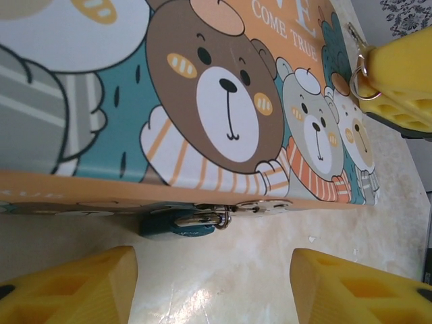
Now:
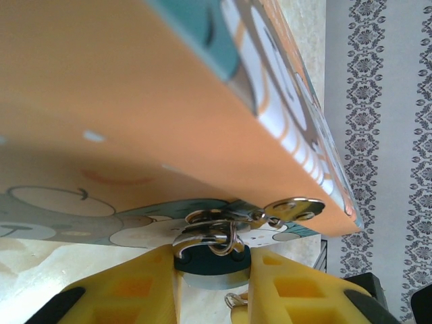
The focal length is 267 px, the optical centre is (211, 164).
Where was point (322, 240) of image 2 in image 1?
[428, 192]
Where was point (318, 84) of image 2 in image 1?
hidden
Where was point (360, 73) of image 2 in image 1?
[398, 5]
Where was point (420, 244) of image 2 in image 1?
out of view
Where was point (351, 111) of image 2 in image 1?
hidden
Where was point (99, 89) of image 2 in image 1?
out of view
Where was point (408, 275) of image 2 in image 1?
out of view
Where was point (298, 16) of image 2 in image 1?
out of view
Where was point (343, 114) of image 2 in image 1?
hidden
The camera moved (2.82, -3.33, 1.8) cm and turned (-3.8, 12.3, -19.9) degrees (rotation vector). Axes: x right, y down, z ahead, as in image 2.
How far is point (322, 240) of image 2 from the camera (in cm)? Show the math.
In image 1: (428, 192)
Lens distortion: small
With the camera's turn undone = (428, 192) rotated by (3.8, -12.3, 19.9) degrees = (329, 225)
Parallax in y = 225 - 240 = -15 px
Pixels from centre = 225 - 164 = 61 px
Depth = (focal length · move down - pixels from centre · move ahead) / parallax = (267 · (-3.33) - 61 · 1.8) / (-15) = (-889.11 - 109.8) / (-15) = -998.91 / (-15) = 66.6 cm
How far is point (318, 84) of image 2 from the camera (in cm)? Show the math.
In image 1: hidden, so can't triangulate
Estimated depth ≈ 53.5 cm
